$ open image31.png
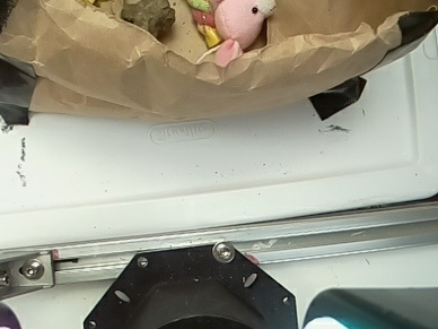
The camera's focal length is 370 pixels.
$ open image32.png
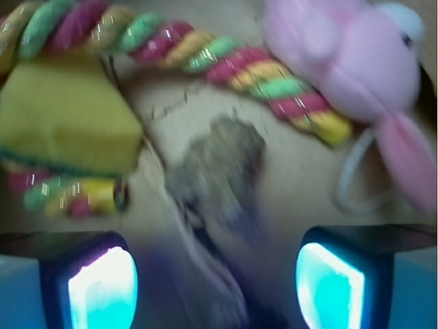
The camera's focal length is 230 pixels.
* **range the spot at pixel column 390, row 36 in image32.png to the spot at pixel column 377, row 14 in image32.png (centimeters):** 1
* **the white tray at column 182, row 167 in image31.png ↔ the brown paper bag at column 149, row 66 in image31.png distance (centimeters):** 14
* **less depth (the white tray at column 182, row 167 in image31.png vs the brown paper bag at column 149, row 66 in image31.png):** brown paper bag
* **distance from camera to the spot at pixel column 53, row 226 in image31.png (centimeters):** 27
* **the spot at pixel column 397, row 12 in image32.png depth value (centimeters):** 7
